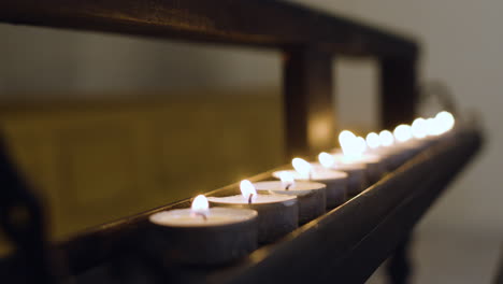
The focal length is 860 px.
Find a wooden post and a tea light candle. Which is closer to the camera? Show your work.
Wooden post: pixel (307, 101), depth ≈ 56.8 cm
Tea light candle: pixel (204, 233), depth ≈ 29.5 cm
Depths: 29.5 < 56.8
Closer to the camera: tea light candle
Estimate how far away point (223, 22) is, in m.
0.433
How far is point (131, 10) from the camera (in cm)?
36.5
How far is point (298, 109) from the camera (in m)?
0.569
